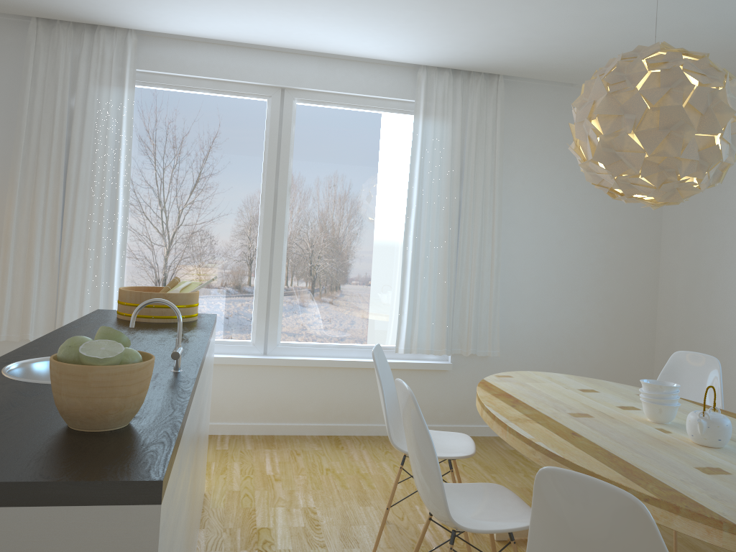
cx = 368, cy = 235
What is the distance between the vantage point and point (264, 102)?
4.57 meters

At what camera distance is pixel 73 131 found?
13.6 ft

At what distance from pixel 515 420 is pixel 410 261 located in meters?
2.22

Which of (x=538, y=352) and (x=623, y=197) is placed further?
(x=538, y=352)

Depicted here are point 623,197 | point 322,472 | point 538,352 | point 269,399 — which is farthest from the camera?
point 538,352

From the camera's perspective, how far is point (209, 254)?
449cm

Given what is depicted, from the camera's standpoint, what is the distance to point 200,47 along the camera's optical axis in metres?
4.39

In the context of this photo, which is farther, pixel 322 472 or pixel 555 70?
pixel 555 70

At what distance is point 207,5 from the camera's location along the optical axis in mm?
3698

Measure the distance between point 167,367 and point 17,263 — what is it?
2710 mm

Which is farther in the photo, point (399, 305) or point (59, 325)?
point (399, 305)

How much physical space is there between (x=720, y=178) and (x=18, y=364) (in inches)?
97.2

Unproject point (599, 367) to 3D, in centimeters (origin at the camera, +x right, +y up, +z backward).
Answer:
(181, -103, -497)

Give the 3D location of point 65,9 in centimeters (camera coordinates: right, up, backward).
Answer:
(-187, 140, -393)

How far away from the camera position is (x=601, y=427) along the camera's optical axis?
96.1 inches

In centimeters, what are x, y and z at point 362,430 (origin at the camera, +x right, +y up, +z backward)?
(-4, -140, -459)

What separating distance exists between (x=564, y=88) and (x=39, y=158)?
379 cm

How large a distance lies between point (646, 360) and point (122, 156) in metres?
4.22

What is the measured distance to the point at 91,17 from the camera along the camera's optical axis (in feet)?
13.3

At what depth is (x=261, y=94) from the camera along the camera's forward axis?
454 cm

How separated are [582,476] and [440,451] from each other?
5.33 ft

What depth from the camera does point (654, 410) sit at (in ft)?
8.35

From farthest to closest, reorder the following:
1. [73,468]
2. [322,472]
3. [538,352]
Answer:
1. [538,352]
2. [322,472]
3. [73,468]
